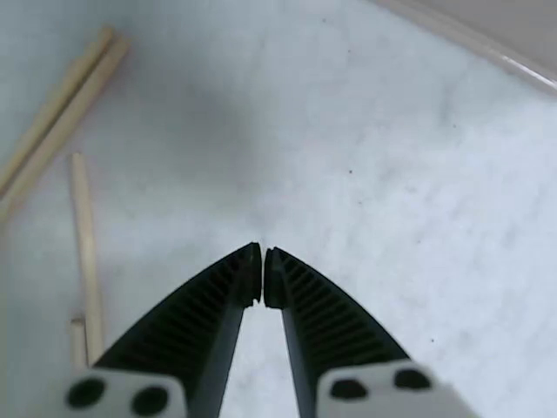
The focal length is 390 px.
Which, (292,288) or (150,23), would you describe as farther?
(150,23)

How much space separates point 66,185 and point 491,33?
0.167 metres

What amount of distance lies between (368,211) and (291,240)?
32mm

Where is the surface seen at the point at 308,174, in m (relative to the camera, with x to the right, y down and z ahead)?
(0.013, -0.011, 0.152)

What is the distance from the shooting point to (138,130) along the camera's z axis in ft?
0.495

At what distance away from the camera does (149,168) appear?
15.3 centimetres

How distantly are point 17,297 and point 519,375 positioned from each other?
20.8cm

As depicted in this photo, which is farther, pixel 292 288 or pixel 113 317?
pixel 113 317

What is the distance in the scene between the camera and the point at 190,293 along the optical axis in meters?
0.106

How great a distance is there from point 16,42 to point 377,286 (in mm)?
166

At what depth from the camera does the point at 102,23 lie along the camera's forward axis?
5.73 inches

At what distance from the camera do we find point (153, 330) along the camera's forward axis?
92 mm

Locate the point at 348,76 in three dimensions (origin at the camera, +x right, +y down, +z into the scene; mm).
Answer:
(28, -47, 146)

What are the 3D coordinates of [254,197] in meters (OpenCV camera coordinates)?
(-0.007, -0.002, 0.154)

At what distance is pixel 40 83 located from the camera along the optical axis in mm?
149

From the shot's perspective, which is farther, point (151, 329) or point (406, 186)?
point (406, 186)

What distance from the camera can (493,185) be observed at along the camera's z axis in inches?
5.97

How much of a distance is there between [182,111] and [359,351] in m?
0.106

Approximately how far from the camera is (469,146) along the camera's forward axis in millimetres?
150

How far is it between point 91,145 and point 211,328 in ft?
0.312

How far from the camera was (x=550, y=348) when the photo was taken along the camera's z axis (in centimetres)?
16.1
